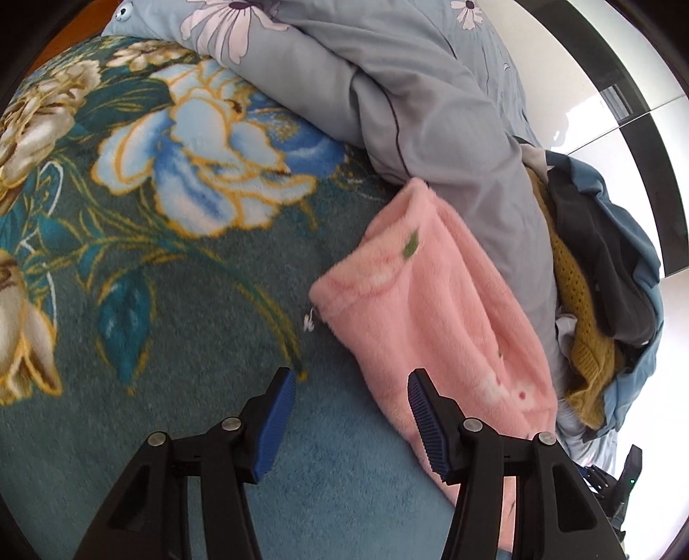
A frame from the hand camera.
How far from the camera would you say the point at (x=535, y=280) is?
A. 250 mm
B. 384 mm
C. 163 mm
A.
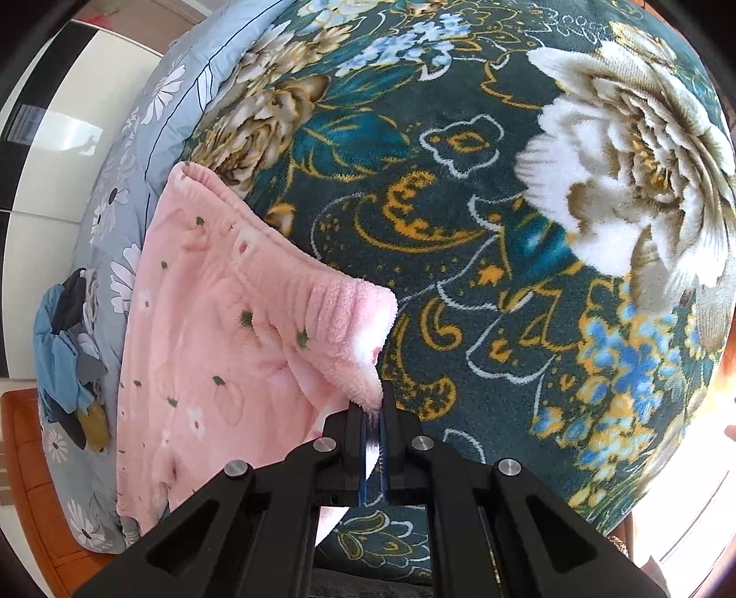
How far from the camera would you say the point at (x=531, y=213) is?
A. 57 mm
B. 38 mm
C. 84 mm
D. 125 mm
D.
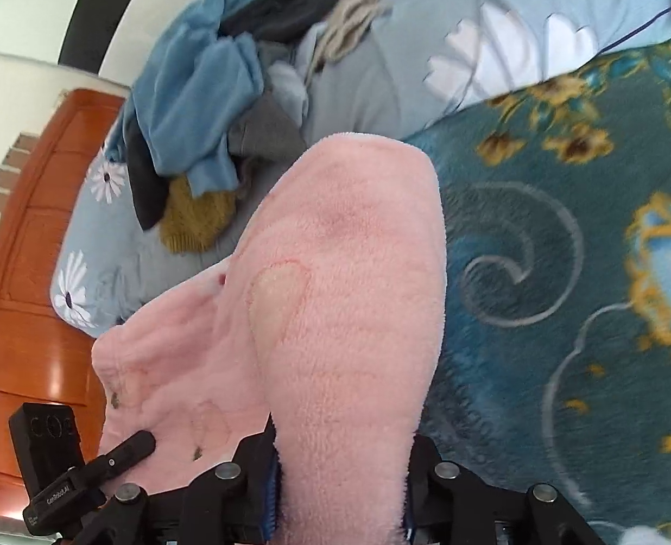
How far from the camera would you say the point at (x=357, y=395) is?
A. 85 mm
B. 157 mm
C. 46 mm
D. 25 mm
A.
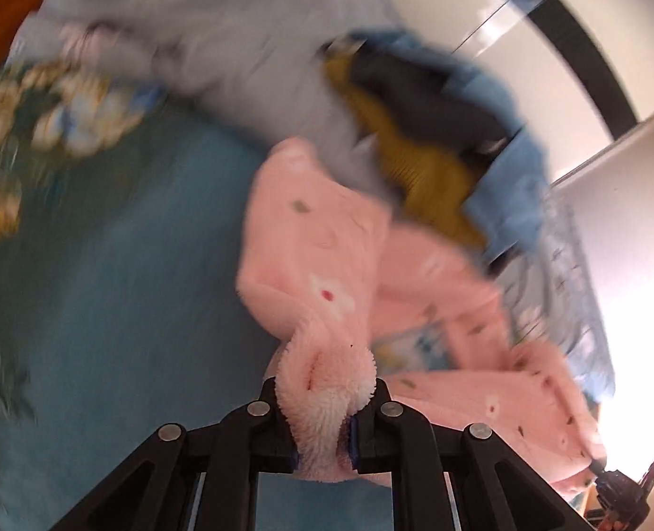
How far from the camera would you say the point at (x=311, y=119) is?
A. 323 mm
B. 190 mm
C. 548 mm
A.
